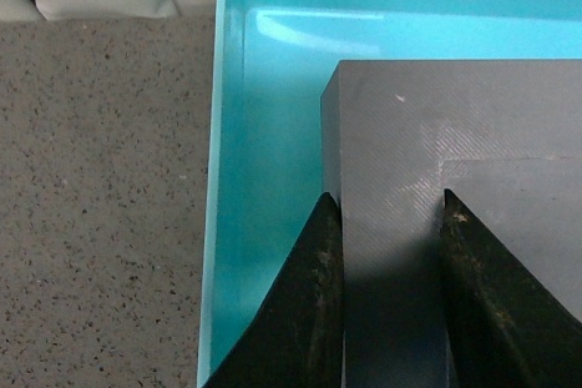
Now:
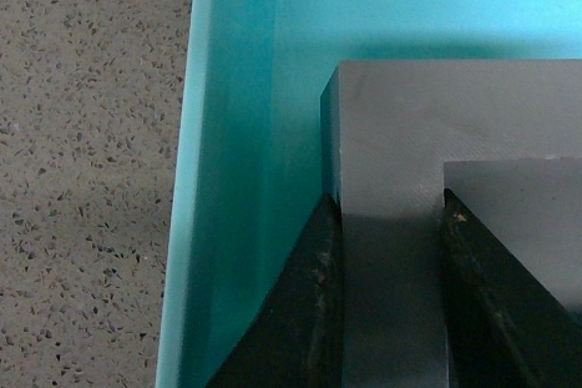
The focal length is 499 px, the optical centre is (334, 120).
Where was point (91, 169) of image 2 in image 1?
[119, 208]
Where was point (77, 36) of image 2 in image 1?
[107, 119]
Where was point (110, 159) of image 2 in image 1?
[132, 201]
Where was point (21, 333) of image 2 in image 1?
[72, 324]
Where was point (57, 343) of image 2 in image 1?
[98, 329]
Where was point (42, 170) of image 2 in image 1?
[85, 210]
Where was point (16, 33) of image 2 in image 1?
[64, 118]
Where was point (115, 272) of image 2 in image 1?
[137, 278]
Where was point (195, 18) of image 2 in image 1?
[212, 104]
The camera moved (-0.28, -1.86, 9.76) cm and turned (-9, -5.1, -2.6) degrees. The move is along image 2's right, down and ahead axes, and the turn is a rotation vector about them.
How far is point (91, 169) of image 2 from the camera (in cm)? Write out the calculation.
Same point in image 1: (119, 208)
Lens distortion: small
Corrected for the turn = (119, 208) rotated by (9, 5.1, 2.6) degrees = (171, 119)
Parallax in x = 171 − 91 = 80 px
Pixels from centre = 171 − 334 = -163 px
Depth = (focal length × move right − pixels from centre × move ahead) ÷ parallax = (499 × (-0.28) − (-163) × 9.76) ÷ 80 = (-139.72 − (-1590.88)) ÷ 80 = 1451.16 ÷ 80 = 18.1 cm
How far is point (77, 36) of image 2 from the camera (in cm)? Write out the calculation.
Same point in image 1: (107, 119)
Lens distortion: small
Corrected for the turn = (107, 119) rotated by (9, 5.1, 2.6) degrees = (158, 32)
Parallax in x = 158 − 77 = 81 px
Pixels from centre = 158 − 334 = -176 px
Depth = (focal length × move right − pixels from centre × move ahead) ÷ parallax = (499 × (-0.28) − (-176) × 9.76) ÷ 81 = (-139.72 − (-1717.76)) ÷ 81 = 1578.04 ÷ 81 = 19.5 cm
